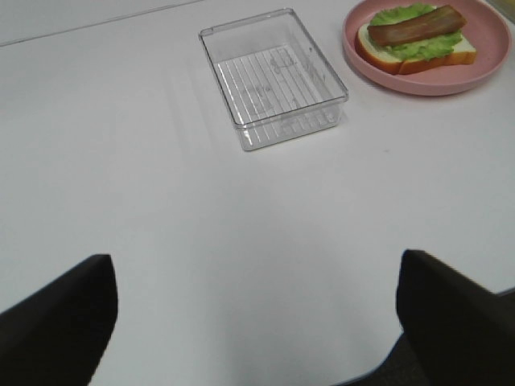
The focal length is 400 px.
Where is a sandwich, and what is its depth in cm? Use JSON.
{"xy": [417, 38], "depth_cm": 51.4}
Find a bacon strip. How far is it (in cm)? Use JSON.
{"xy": [442, 20], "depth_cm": 52.3}
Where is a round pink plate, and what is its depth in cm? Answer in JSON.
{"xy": [487, 31], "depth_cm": 53.6}
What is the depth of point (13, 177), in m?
0.463
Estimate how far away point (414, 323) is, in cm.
11.1
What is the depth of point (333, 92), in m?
0.471
